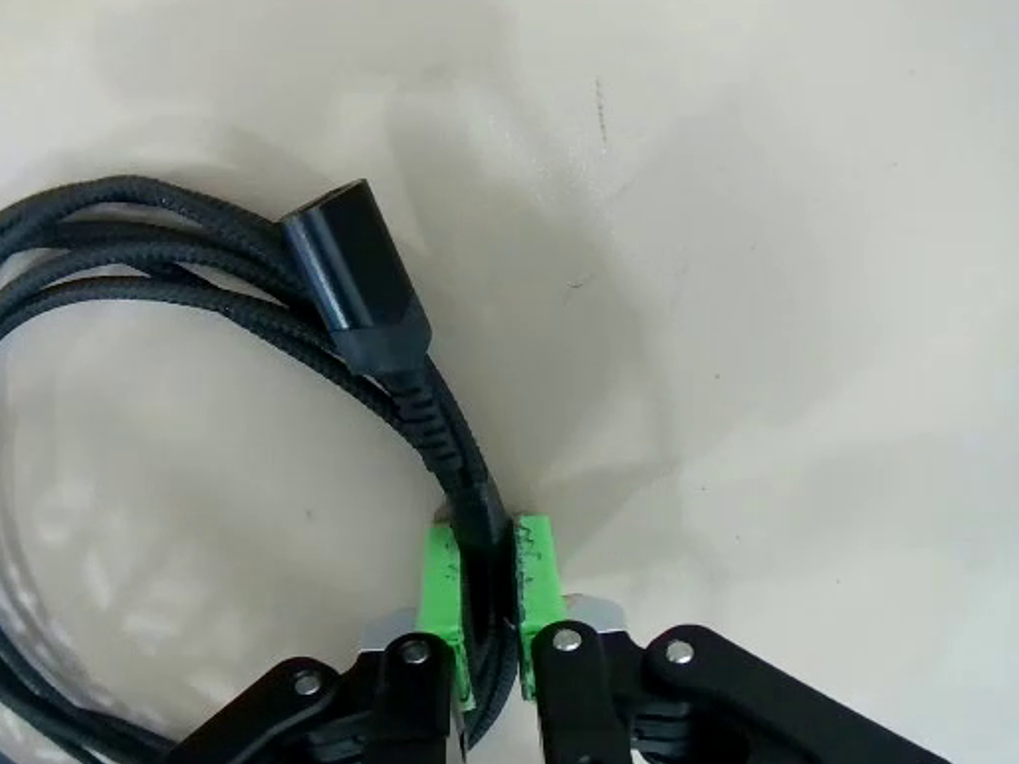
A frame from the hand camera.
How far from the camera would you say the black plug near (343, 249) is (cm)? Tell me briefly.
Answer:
About 11.1 cm.
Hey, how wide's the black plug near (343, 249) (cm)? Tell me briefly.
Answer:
Probably around 1.6 cm.
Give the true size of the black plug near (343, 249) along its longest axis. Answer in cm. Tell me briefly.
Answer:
Looks like 3.2 cm.
